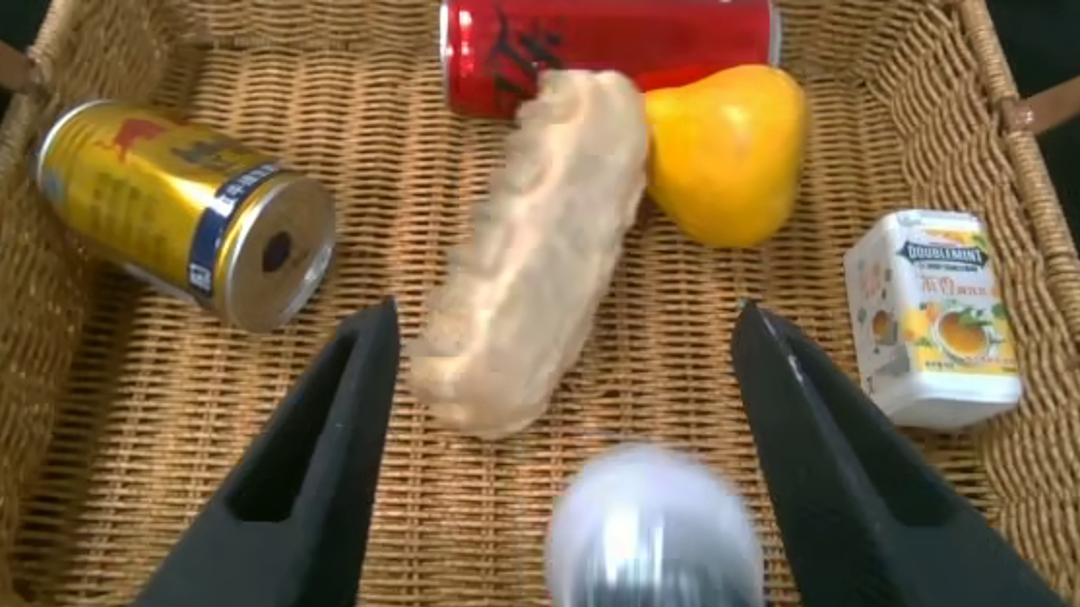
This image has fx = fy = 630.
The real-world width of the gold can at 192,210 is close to 0.06 m.
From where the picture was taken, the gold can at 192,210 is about 0.22 m away.
